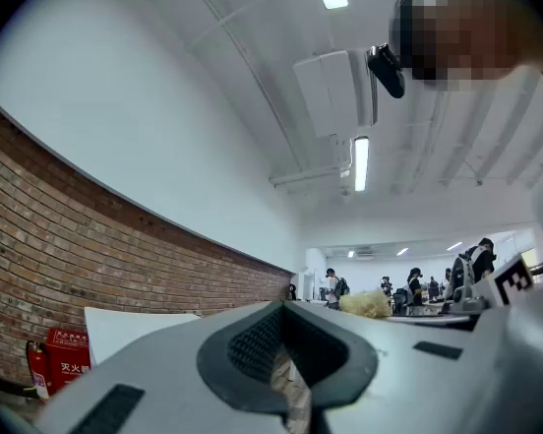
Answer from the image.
Q: What's the depth to the point at column 143, row 222? Use metres. Round it.
A: 0.9 m
Q: Estimate the distance from the camera to the point at column 377, row 259. Use metres. Round it.
A: 4.5 m
Q: What's the depth to the point at column 365, row 205? Use metres. Round it.
A: 3.5 m
Q: Quick one: the point at column 392, row 215 nearer the lens than the point at column 310, row 171? Return a boolean.
A: False
Q: In this picture, how far from the camera is the point at column 264, row 243? Use metres. Round it.
A: 2.2 m
Q: what is distance of the point at column 339, row 170 to the camera
Use metres. Round it.
A: 2.1 m
Q: Find the real distance, not the image one, between the point at column 310, row 171 and the point at column 377, row 259. Use metres. Round it.
A: 4.5 m
